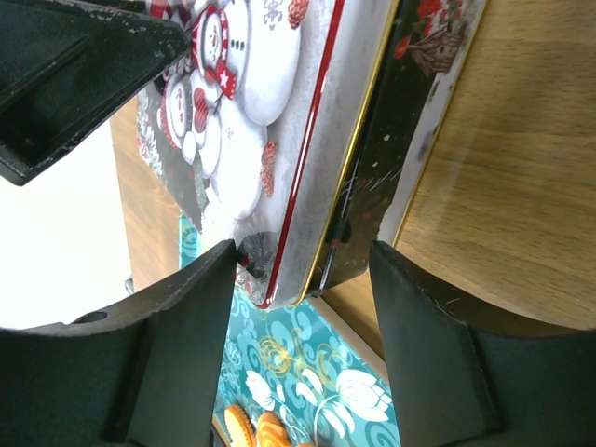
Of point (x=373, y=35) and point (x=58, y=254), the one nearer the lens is point (x=373, y=35).
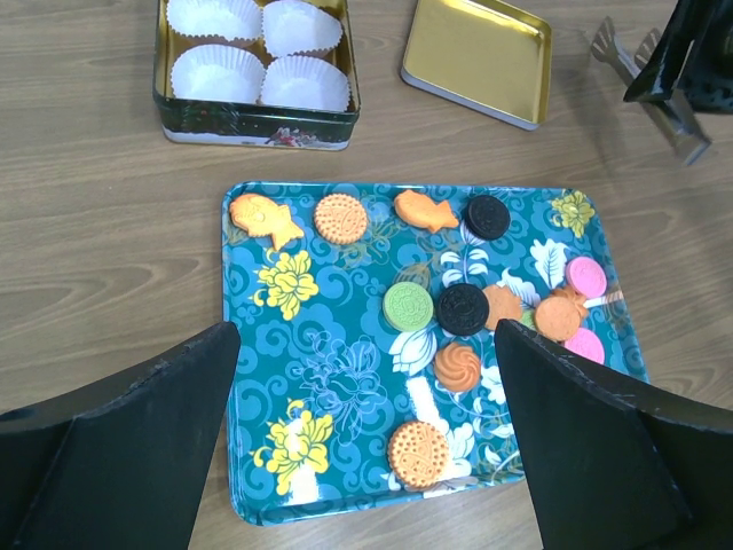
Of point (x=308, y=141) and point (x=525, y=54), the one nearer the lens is point (x=308, y=141).
